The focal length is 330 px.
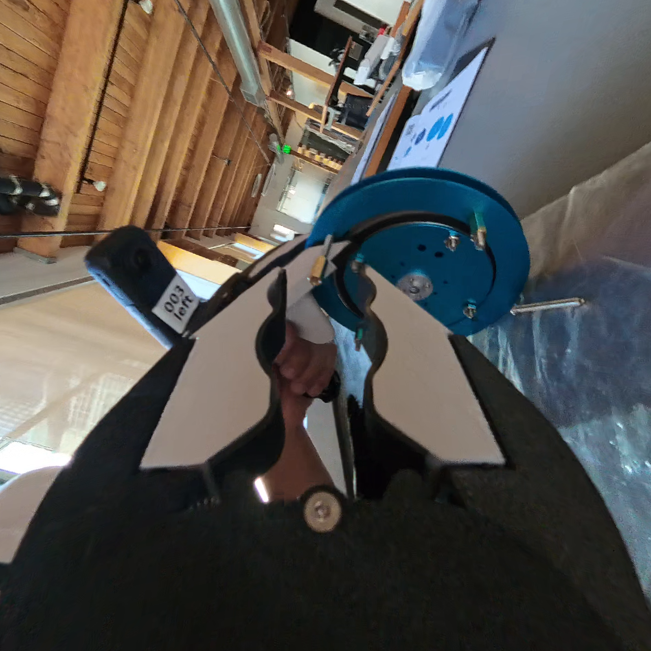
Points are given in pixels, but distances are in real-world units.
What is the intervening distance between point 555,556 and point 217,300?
0.234 m

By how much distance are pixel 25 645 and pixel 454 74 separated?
61.6 centimetres

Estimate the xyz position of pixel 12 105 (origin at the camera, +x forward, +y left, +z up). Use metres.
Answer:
(2.561, 2.572, 1.817)

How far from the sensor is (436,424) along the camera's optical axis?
0.071 meters

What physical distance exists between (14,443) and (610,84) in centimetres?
248.8

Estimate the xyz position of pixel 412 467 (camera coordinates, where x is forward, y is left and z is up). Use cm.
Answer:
(6.9, -1.7, -2.8)

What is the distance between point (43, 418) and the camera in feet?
5.856

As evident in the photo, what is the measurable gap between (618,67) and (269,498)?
38.8cm

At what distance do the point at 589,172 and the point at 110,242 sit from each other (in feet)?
0.935

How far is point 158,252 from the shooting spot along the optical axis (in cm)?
24.2

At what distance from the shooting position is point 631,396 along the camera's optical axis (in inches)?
4.52

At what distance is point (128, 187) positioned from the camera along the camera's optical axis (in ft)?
13.695

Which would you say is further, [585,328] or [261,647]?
[585,328]

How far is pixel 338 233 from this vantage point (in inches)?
6.74

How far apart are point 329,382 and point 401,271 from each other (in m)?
0.128

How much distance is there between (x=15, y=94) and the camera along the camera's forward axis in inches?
100.68

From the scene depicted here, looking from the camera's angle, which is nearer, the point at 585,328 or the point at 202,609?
the point at 202,609

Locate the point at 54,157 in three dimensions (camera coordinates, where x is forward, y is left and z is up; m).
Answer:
(3.005, 2.574, 1.608)

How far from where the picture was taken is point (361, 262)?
0.583ft

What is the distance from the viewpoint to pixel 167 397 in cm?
7.7
